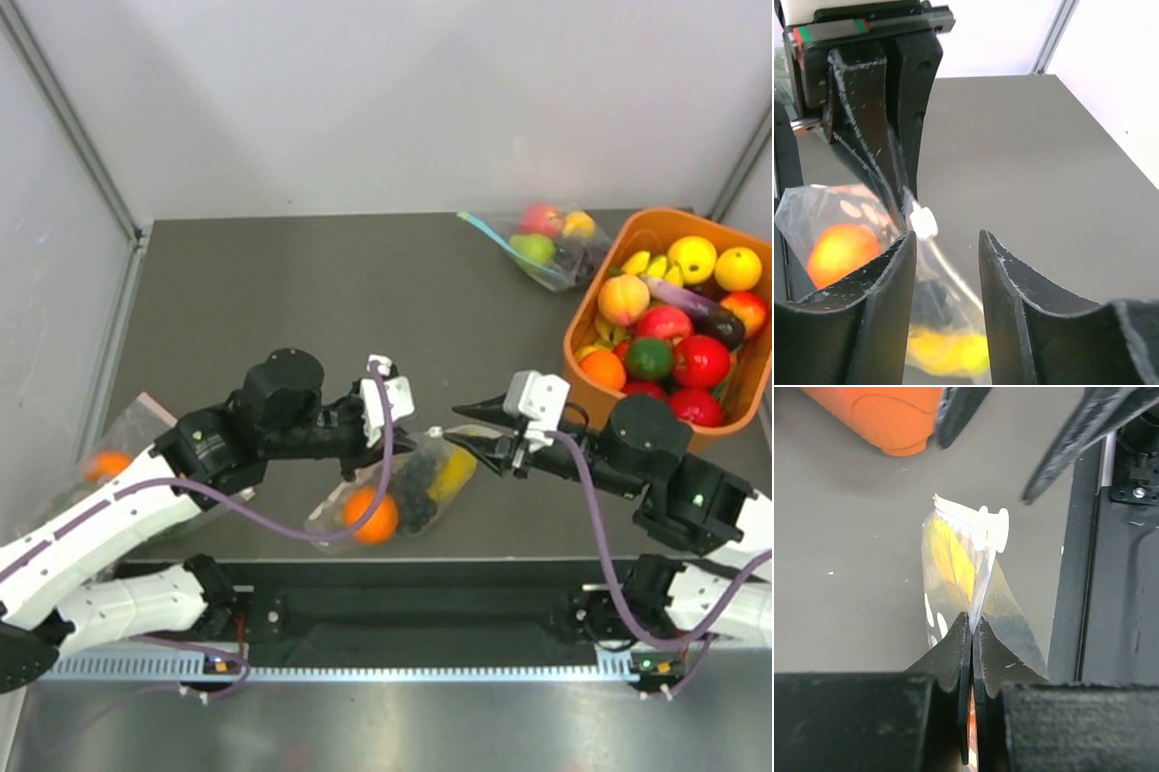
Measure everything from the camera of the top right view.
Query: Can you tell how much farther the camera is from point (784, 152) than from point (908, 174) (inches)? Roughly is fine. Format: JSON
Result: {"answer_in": 13}
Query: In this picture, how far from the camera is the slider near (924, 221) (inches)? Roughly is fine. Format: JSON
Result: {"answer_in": 7}
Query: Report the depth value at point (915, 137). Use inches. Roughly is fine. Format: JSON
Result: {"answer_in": 7}
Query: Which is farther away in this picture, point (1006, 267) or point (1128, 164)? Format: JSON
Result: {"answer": "point (1128, 164)"}
